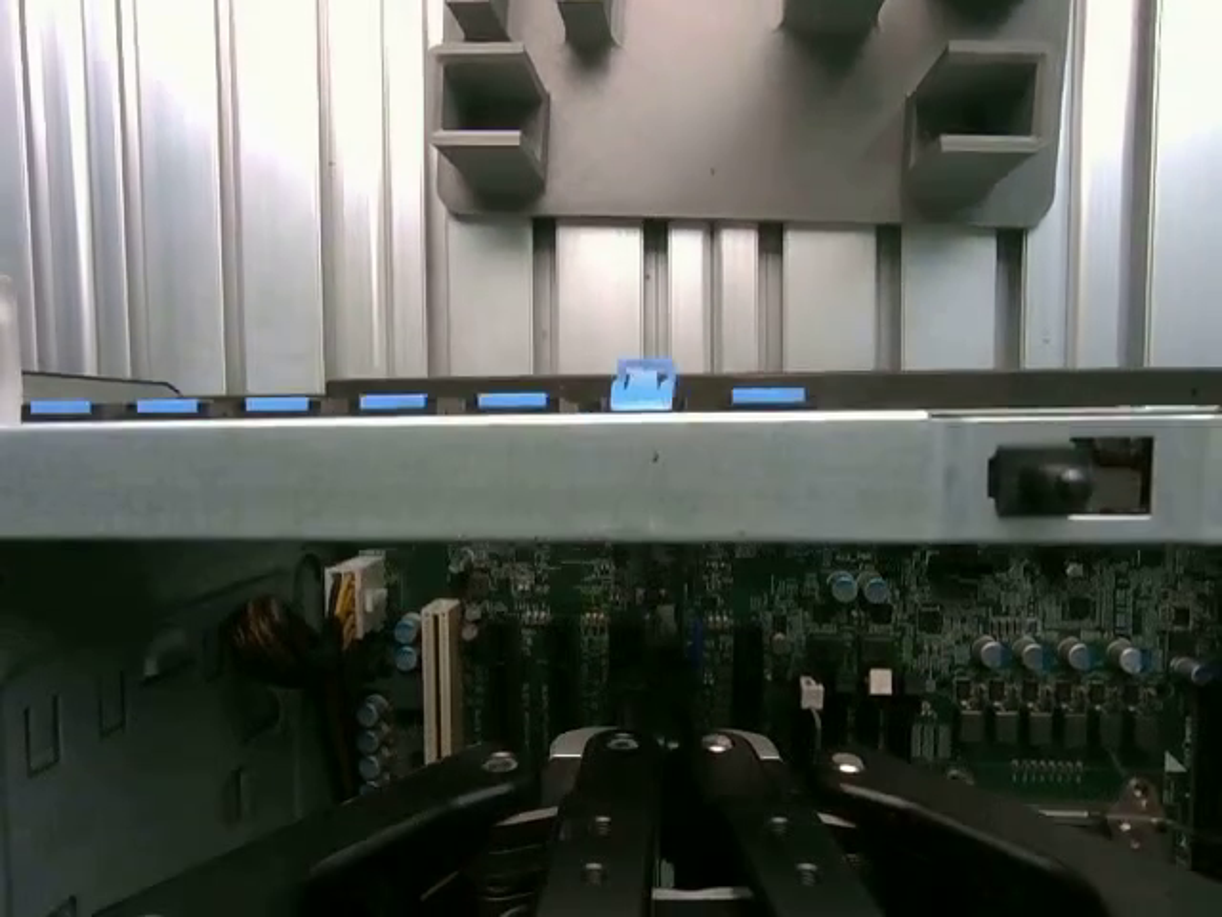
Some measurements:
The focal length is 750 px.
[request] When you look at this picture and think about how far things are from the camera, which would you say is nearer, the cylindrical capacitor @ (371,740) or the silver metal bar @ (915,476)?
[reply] The silver metal bar is in front.
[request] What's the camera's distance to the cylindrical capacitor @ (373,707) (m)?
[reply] Its depth is about 0.257 m.
